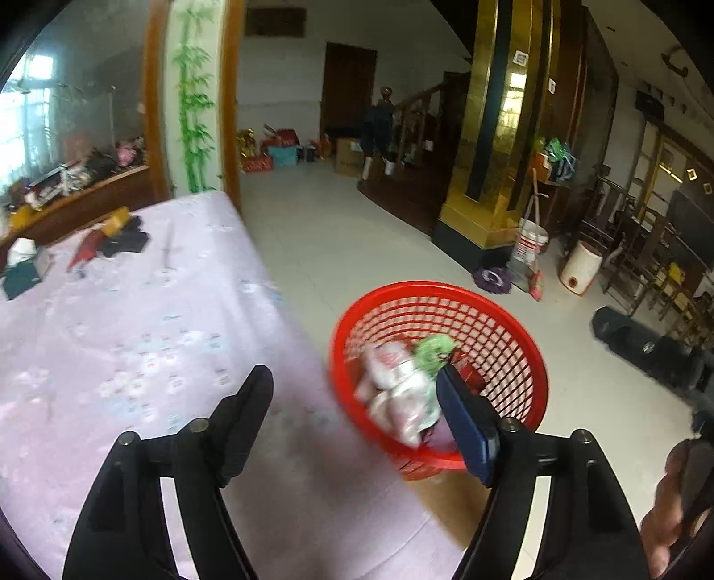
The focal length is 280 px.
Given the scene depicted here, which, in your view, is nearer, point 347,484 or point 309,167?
point 347,484

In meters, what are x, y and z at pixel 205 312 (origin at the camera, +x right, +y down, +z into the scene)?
(-0.169, 0.018, 0.277)

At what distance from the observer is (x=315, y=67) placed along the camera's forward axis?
10.454 feet

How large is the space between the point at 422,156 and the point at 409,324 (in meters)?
2.998

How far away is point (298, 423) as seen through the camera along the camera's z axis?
0.188 metres

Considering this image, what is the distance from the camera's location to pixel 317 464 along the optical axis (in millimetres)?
165

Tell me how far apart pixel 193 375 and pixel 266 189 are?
3.017 metres

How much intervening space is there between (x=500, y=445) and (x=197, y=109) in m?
1.093

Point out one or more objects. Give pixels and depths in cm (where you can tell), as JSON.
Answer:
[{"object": "green scrap", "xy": [435, 348], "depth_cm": 31.8}, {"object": "tissue box", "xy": [24, 267]}, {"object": "red mesh basket", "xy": [446, 292]}, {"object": "knotted clear plastic bag", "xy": [392, 388]}, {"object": "purple flowered cloth", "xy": [134, 334], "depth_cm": 23.7}]

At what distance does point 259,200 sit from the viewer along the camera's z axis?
2570mm

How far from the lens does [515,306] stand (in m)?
1.605

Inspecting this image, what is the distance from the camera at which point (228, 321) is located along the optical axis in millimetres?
266

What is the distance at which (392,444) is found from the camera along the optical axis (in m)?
0.161

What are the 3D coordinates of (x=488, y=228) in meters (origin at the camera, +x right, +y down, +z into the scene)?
(0.884, -0.454, 1.625)

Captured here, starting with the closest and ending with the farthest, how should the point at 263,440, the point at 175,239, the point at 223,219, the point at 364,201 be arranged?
the point at 263,440 → the point at 175,239 → the point at 223,219 → the point at 364,201

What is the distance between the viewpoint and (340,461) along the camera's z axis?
0.169m

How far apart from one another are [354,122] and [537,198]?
3666 mm

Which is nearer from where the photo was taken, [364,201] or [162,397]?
[162,397]
